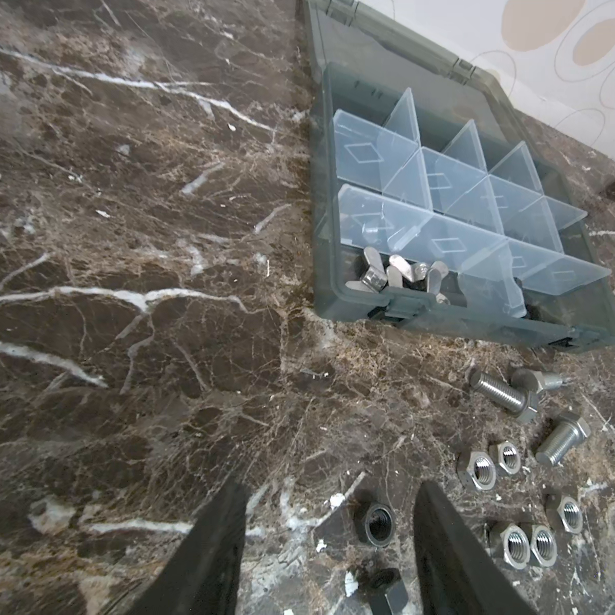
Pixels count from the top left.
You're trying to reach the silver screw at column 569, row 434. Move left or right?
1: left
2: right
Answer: 2
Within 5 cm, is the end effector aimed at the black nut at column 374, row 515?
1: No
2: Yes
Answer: 1
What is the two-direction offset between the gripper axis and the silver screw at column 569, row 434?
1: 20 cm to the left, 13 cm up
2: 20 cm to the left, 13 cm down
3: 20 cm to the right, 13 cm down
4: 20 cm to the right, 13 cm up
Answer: 3
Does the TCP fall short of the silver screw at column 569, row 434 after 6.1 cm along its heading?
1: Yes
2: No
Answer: 1
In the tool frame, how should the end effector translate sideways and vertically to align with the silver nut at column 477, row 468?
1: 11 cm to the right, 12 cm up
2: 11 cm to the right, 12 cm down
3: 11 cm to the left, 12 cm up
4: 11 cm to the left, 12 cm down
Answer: 2
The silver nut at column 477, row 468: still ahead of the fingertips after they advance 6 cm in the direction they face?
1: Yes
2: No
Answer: 1
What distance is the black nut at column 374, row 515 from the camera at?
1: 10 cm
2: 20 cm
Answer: 2
